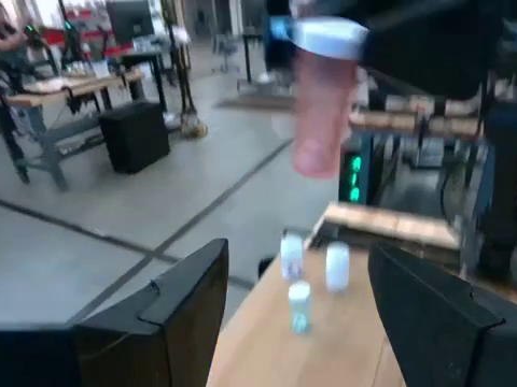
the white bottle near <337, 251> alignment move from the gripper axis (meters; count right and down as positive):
(0.080, 0.189)
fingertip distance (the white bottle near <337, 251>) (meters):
0.403
